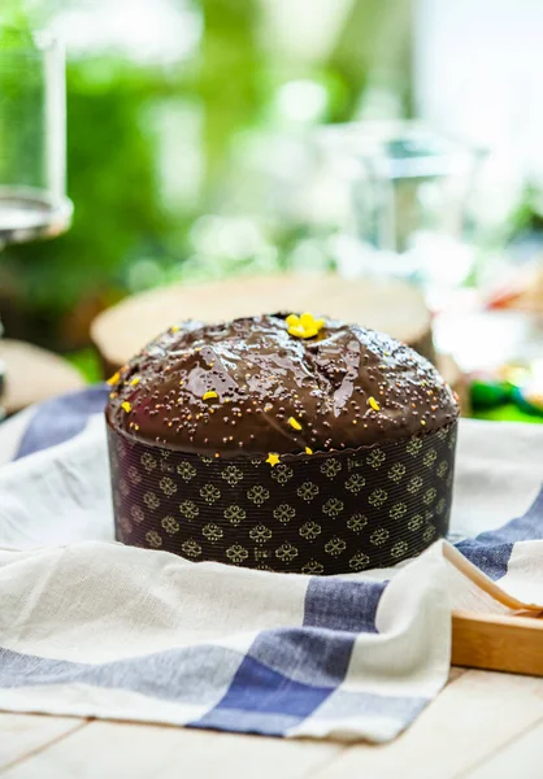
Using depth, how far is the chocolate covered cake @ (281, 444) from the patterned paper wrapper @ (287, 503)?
0.03m
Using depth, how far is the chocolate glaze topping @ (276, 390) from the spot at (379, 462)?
0.06m
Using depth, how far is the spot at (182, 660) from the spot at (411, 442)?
0.16m
